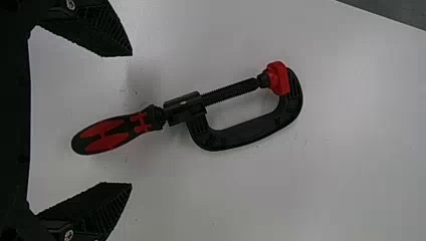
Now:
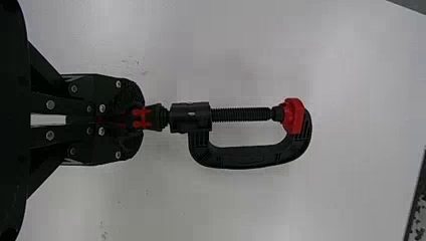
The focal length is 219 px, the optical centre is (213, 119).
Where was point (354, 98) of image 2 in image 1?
[376, 134]
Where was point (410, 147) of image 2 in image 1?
out of view
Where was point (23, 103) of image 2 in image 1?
on the gripper
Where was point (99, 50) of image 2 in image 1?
[97, 79]
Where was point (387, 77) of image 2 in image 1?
[415, 111]
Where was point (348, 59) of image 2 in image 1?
[368, 91]
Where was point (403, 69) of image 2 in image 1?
out of view
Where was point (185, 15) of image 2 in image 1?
[188, 43]
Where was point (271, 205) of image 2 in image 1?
out of view
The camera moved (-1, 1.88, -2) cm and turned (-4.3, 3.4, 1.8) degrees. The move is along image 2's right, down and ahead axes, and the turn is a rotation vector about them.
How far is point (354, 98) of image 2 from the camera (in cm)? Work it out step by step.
Same point in image 1: (376, 134)
Lens distortion: small
Without the rotation = (376, 134) rotated by (4.3, -3.4, -1.8) degrees = (357, 113)
Disparity in y = 113 - 98 = 15 px
Pixels from centre = 113 - 119 = -6 px
Depth = (focal length * move down - pixels from centre * move ahead) / disparity = (219 * 1.88 - (-6) * (-2)) / 15 = (411.72 - 12) / 15 = 399.72 / 15 = 26.6 cm
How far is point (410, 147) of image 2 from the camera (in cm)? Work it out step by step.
Same point in image 1: out of view, so can't triangulate
Depth by eye ~ 28.6 cm
